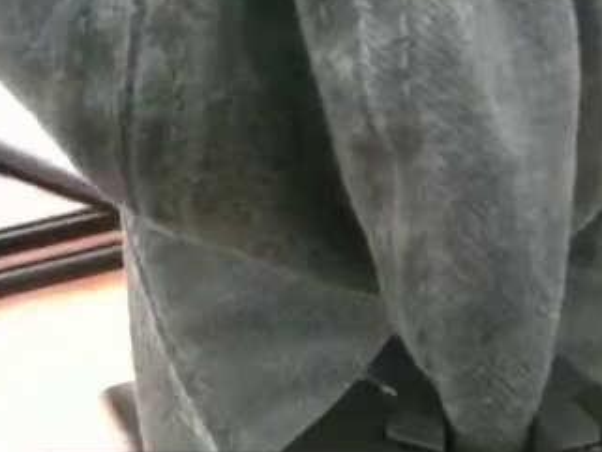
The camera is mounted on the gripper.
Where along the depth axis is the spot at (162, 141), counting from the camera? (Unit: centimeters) 10 centimeters
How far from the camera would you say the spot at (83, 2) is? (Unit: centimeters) 10 centimeters
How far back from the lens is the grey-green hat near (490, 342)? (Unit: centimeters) 7 centimeters
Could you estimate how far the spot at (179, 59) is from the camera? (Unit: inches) 4 inches
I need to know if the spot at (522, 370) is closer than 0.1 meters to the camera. yes
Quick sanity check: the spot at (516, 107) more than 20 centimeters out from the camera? no
